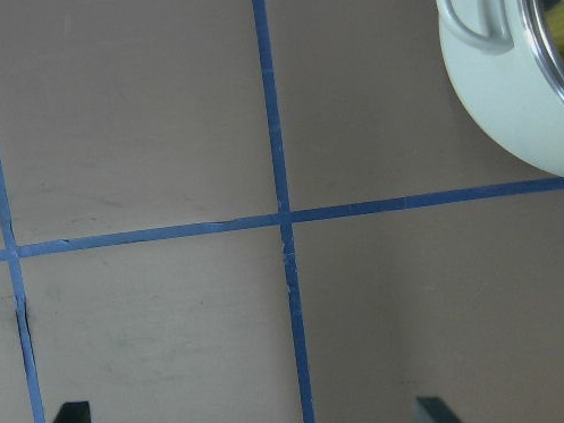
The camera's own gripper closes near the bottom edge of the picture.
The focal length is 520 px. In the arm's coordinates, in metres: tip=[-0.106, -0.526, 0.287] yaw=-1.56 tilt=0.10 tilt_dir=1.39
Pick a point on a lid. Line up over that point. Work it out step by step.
Lid: at (539, 0)
Where the gripper would land: (253, 261)
Offset right in the image ~ 0.153 m
Offset up in the image ~ 0.162 m
Image right, in the arm's axes = (cos(yaw), sin(yaw)) = (cos(-1.56), sin(-1.56)) = (0.011, -1.000)
Image up, in the arm's axes = (-sin(yaw), cos(yaw)) = (1.000, 0.011)
Move = offset right * image right + offset up * image up = 0.153 * (0.011, -1.000) + 0.162 * (1.000, 0.011) = (0.164, -0.151) m
New position = tip + move = (-0.106, -0.526) + (0.164, -0.151) = (0.058, -0.677) m
Distance to move = sqrt(0.164**2 + (-0.151)**2) = 0.223 m
Lined up before moving (within 0.02 m)? 0.223 >= 0.02, so no
